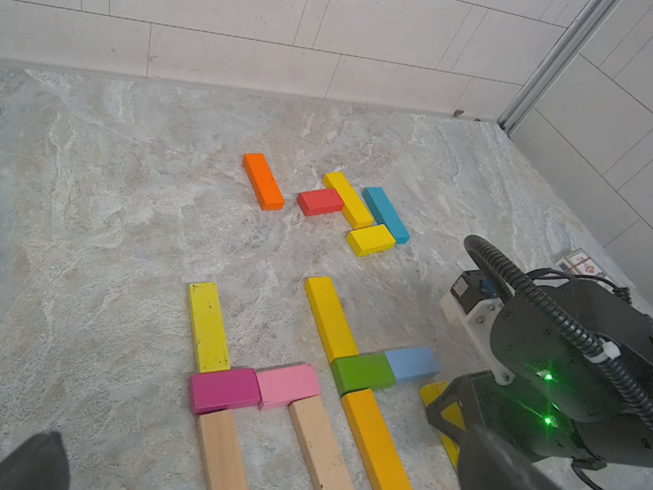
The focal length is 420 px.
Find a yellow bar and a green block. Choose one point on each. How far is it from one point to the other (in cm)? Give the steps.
Yellow bar: pixel (204, 294), depth ≈ 42.5 cm
Green block: pixel (365, 370), depth ≈ 42.0 cm
Gap in the image plane ≈ 17.5 cm
Depth gap = 42.5 − 42.0 = 0.5 cm
Total distance = √(gap in the image plane² + depth gap²) = √(17.5² + 0.5²) = 17.5 cm
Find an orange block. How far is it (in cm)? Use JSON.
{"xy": [267, 191], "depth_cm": 54.4}
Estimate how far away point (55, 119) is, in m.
0.528
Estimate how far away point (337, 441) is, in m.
0.380
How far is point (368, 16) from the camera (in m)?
0.681
